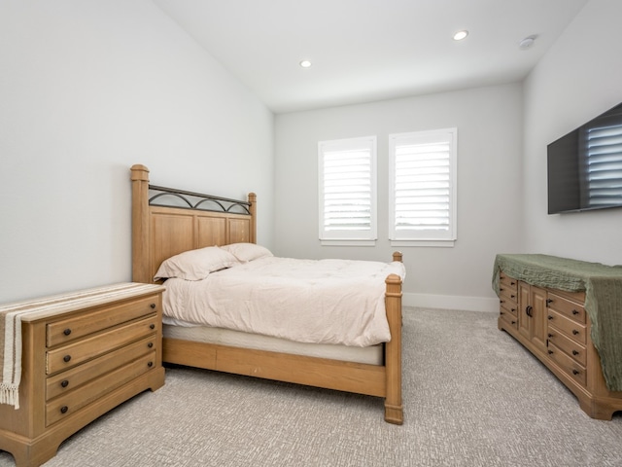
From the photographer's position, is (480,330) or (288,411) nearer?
(288,411)

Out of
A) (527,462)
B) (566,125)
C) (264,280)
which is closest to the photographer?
(527,462)

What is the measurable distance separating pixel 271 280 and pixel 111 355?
1037 mm

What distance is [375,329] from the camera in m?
1.61

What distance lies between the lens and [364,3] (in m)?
2.38

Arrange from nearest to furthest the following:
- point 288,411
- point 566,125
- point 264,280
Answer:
point 288,411, point 264,280, point 566,125

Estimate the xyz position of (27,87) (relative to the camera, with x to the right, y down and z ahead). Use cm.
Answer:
(-162, -83, 160)

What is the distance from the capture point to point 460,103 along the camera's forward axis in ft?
12.6

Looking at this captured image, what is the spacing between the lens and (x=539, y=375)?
2146 millimetres

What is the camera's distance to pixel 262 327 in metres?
1.88

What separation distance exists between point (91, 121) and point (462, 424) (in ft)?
9.96

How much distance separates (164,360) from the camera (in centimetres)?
215

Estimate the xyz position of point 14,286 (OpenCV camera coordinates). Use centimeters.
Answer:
(-163, 29, 155)

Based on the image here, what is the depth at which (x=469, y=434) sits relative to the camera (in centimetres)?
151

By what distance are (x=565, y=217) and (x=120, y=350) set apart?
12.7 ft

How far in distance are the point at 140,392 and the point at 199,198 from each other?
182 cm

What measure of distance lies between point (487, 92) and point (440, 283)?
2633 mm

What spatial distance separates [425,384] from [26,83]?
10.3 ft

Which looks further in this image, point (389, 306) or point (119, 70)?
point (119, 70)

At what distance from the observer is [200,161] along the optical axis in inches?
117

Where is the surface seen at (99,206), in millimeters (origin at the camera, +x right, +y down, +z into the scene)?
(-1502, -190, 1997)

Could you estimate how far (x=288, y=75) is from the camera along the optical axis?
138 inches

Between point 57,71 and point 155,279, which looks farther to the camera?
point 155,279
